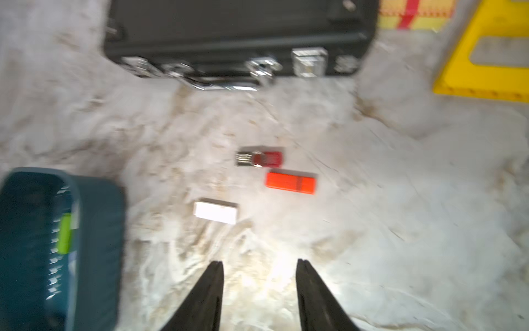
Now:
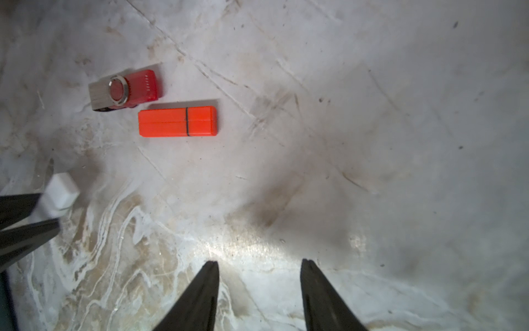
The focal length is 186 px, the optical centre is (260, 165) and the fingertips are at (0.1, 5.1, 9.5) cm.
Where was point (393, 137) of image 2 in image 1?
[419, 213]
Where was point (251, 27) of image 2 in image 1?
[341, 140]
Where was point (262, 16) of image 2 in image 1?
[349, 136]
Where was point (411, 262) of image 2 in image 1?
[428, 286]
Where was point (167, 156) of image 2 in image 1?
[277, 200]
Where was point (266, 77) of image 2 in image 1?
[348, 167]
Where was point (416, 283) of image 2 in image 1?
[431, 300]
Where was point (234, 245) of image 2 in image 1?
[315, 262]
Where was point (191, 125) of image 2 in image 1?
[300, 186]
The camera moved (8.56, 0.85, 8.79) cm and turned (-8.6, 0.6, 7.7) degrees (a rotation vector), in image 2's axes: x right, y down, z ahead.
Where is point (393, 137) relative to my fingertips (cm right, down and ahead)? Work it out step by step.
In image 1: (419, 213)
Lens distortion: small, but non-square pixels can throw off triangulation
Depth by eye ~ 9.5 cm
Right of the camera ~ 6.9 cm
Down from the camera ~ -1.3 cm
Offset = (right, down, depth) - fingertips = (6.9, -1.3, 9.5) - (0.1, 5.1, 9.5) = (6.8, -6.4, 0.0) cm
If I closed now, would that point be between the fingertips? no
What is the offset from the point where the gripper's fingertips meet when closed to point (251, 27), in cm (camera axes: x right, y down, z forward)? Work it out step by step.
In image 1: (341, 140)
Lens distortion: small
Without the rotation = (341, 140) rotated by (8.6, -0.6, -7.7) degrees = (336, 100)
Shift in x = 336 - 251 = 85 px
Pixels from centre = 336 - 260 = 76 px
Depth = (focal length * move right - pixels from centre * move ahead) / shift = (186 * 8.56 - 76 * 8.79) / 85 = (1592.16 - 668.04) / 85 = 924.12 / 85 = 10.9 cm
Right of the camera ~ -0.6 cm
Down from the camera ~ -7.6 cm
Offset = (right, down, depth) - fingertips = (-0.6, -7.6, 10.9) - (0.1, 5.1, 9.5) = (-0.7, -12.7, 1.4) cm
If I closed now, would that point be between the fingertips? no
